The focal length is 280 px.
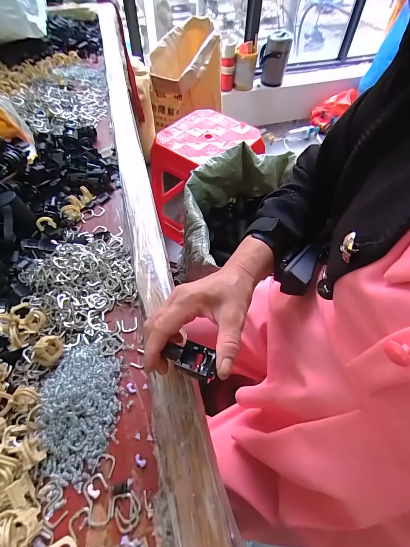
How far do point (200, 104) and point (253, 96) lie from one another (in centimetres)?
57.0

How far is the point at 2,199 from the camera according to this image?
372 millimetres

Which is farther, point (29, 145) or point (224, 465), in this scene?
point (29, 145)

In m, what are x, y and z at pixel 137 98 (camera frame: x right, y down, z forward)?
(-0.279, -0.718, 1.155)

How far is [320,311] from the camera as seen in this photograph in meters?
0.28

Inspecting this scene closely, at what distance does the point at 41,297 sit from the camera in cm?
34.5

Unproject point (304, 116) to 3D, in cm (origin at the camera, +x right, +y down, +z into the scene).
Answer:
(63.9, -100.8, 180.7)

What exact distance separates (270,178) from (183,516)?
0.63 metres

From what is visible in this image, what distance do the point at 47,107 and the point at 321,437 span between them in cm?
74.0

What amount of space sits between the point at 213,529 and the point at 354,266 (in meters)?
0.23

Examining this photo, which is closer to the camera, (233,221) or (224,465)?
(224,465)

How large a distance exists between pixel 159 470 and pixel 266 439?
120mm

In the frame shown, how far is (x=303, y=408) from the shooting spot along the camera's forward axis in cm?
28.4

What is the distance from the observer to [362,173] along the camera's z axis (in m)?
0.21

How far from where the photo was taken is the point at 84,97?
64.6cm

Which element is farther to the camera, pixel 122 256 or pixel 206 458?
pixel 122 256

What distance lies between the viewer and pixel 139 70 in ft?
3.92

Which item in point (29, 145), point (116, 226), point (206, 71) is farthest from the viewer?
point (206, 71)

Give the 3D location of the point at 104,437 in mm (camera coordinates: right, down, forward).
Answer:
(-96, 157, 268)

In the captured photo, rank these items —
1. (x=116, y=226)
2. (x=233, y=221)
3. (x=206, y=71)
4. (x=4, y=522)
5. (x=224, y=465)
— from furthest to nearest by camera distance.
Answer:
(x=206, y=71)
(x=233, y=221)
(x=116, y=226)
(x=224, y=465)
(x=4, y=522)

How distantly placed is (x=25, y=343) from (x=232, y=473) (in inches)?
11.35

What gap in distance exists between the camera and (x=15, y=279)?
0.36 metres

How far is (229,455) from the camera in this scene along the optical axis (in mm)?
360
